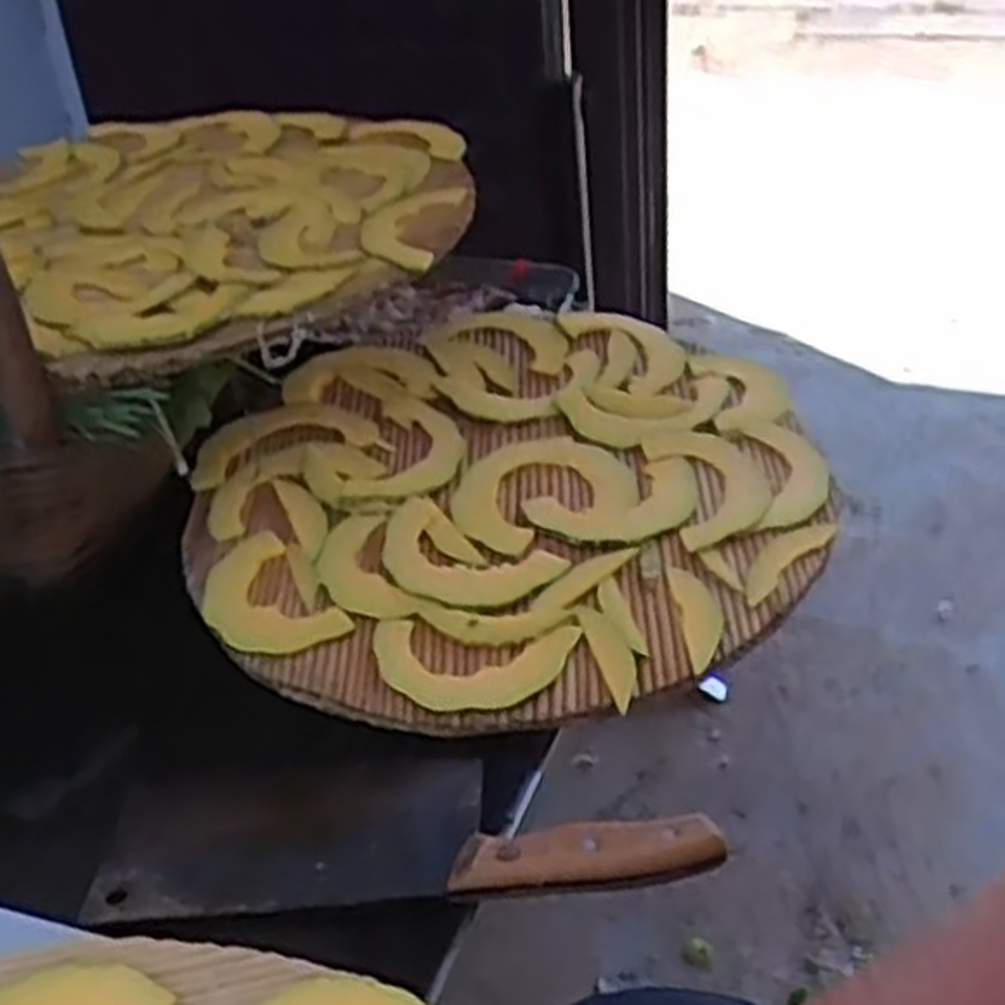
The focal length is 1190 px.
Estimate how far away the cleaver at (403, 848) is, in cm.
61.1
